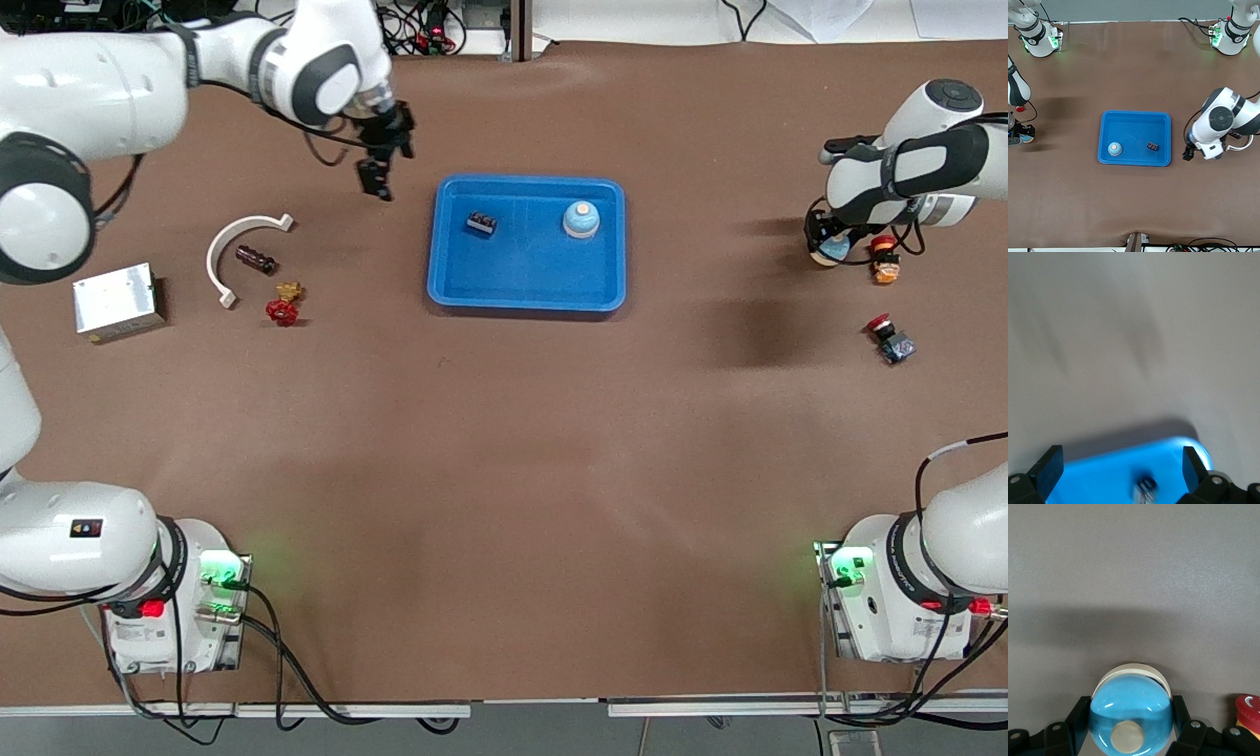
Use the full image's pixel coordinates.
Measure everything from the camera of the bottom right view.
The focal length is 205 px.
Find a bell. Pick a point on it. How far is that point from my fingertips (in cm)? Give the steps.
Where the fingertips would meet: pixel (1131, 704), depth ≈ 16.4 cm
Bell: pixel (1130, 708), depth ≈ 11.9 cm
Ahead = object depth − fingertip depth = 11.9 − 16.4 = -4.5 cm
Right of the fingertips ≈ 0.3 cm
Down from the fingertips ≈ -1.4 cm
Total distance = √(ahead² + right² + down²) = √((-4.5)² + 0.3² + (-1.4)²) = 4.7 cm
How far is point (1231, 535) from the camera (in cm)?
14.9
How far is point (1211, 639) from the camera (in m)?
0.159
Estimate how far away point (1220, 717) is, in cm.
16.6
